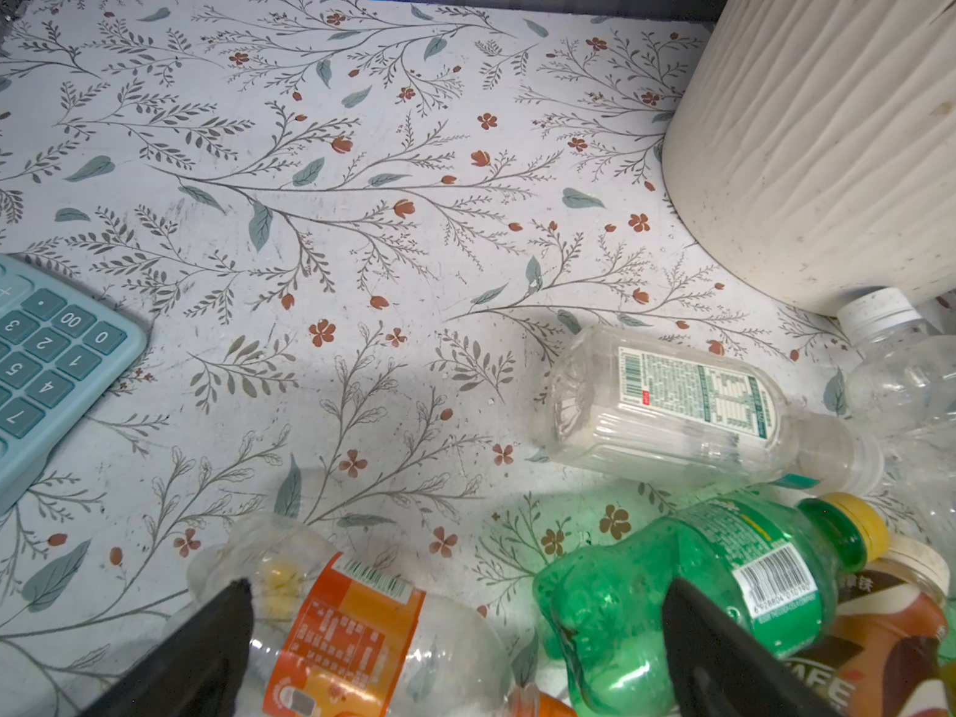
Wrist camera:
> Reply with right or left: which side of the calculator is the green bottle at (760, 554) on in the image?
Right.
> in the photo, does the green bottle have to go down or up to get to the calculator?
Up.
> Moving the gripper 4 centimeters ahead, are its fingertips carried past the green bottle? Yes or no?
No.
